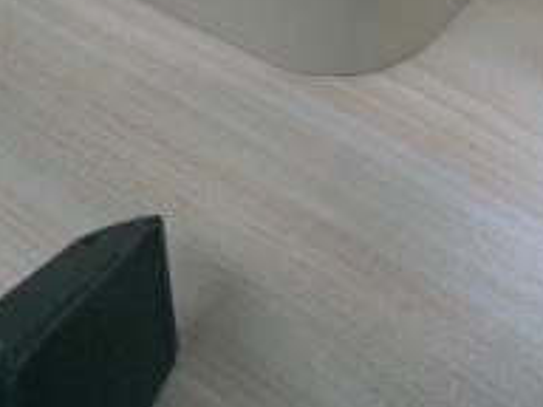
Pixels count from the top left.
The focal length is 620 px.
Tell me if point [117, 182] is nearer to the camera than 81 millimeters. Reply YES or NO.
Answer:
NO
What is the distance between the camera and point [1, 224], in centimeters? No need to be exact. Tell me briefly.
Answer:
Point [1, 224] lies at roughly 12 centimeters from the camera.
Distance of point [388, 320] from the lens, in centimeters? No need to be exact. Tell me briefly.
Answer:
Measured from the camera, point [388, 320] is 10 centimeters away.
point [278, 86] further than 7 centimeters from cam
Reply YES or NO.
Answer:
YES
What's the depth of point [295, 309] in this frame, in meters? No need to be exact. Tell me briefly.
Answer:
In this image, the depth of point [295, 309] is roughly 0.10 meters.
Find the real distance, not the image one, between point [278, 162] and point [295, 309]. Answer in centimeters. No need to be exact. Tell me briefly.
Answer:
Between point [278, 162] and point [295, 309], the distance is 3 centimeters.
